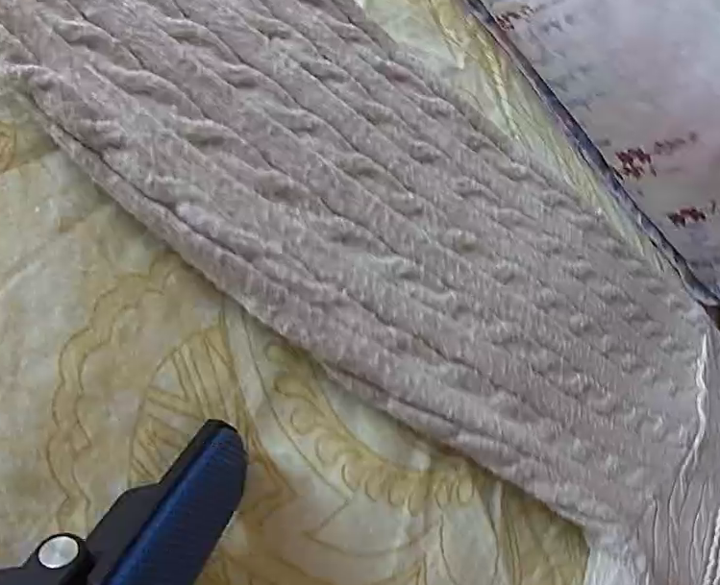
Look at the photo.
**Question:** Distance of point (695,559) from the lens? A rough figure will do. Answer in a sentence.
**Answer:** The scene depth at point (695,559) is 207 mm.

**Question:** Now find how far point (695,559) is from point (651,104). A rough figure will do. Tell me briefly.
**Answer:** Straight-line distance, point (651,104) to point (695,559): 196 mm.

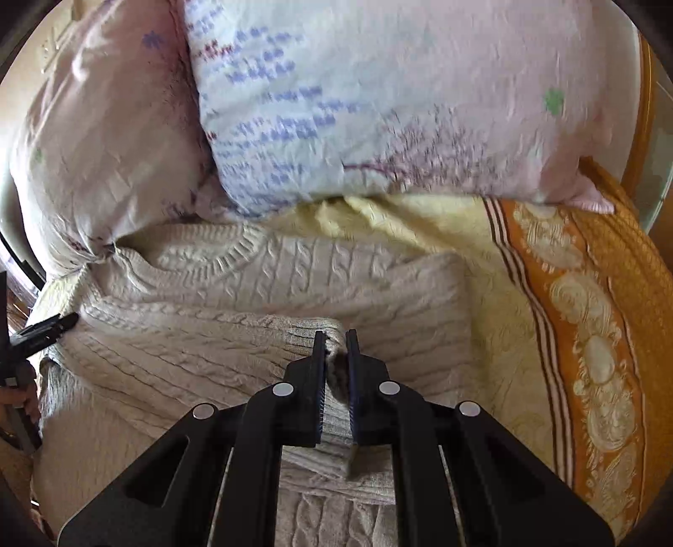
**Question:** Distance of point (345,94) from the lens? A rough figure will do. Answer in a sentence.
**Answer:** The scene depth at point (345,94) is 144 mm.

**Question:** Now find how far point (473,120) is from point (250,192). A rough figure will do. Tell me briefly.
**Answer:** Straight-line distance, point (250,192) to point (473,120): 203 mm.

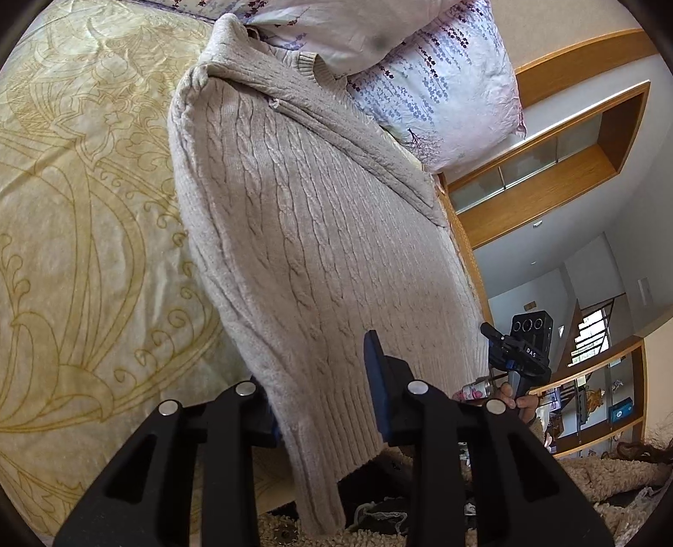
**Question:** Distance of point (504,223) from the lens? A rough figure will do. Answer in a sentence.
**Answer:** The scene depth at point (504,223) is 1557 mm.

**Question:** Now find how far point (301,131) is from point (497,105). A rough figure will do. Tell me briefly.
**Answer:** Straight-line distance, point (497,105) to point (301,131): 529 mm.

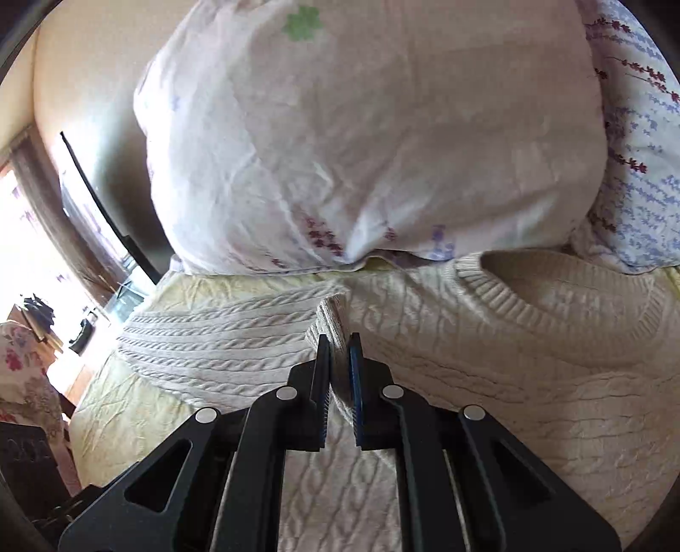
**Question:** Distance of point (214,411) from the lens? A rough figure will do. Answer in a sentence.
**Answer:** The scene depth at point (214,411) is 67 mm.

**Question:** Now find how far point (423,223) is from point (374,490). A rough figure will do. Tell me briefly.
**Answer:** Straight-line distance, point (374,490) to point (423,223): 172 mm.

